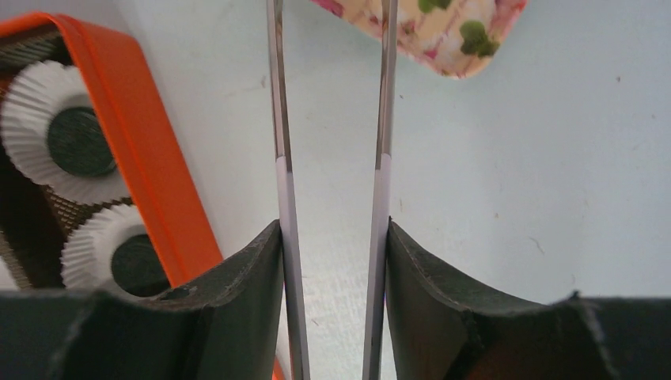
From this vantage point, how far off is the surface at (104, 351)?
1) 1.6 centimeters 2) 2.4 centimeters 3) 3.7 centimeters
3)
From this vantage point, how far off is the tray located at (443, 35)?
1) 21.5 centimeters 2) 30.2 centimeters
1)
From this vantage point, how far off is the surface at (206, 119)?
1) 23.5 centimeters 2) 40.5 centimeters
1)
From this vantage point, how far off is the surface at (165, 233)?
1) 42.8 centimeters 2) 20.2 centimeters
2)
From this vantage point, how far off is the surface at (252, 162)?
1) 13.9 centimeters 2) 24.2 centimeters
2)
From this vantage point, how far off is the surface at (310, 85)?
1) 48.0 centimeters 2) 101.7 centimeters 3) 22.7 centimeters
3)
